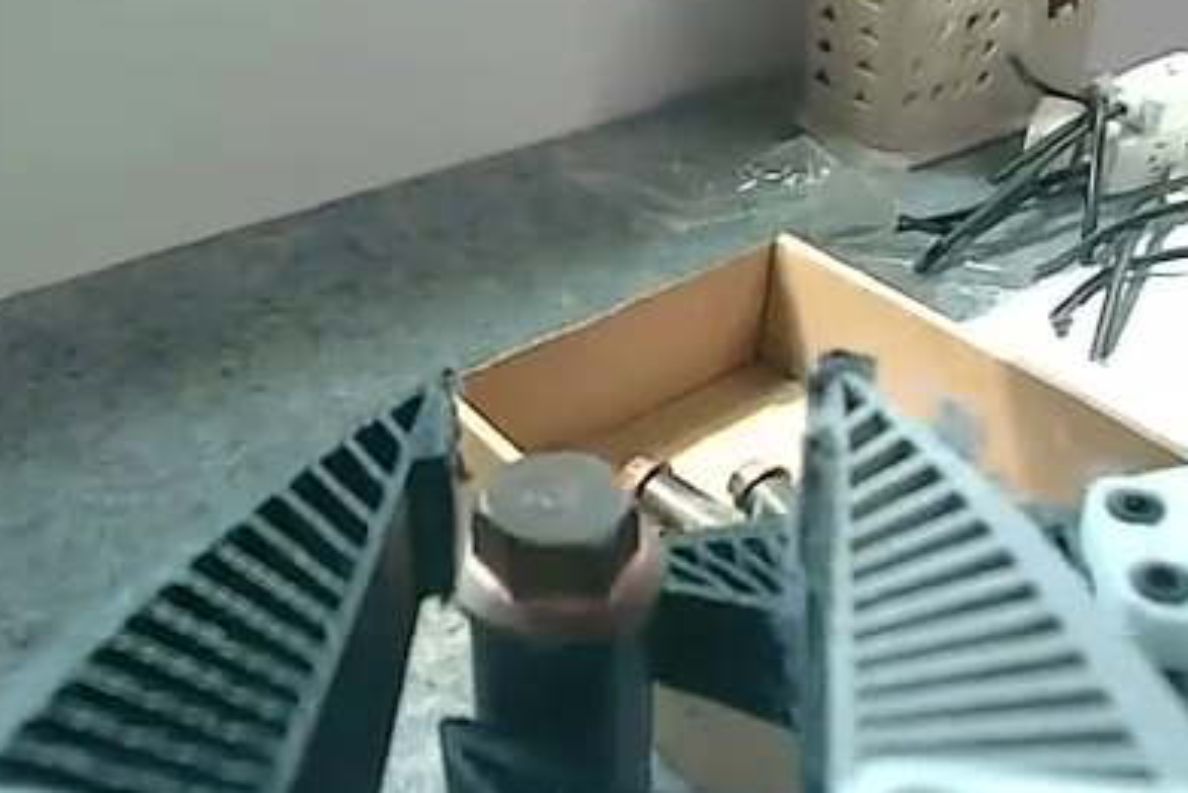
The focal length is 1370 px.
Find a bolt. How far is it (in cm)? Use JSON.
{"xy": [557, 530], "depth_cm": 12.6}
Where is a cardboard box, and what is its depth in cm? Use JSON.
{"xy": [685, 378], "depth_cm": 46.8}
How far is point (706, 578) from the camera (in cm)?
14.9
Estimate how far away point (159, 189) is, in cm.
54.6
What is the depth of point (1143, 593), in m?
0.129
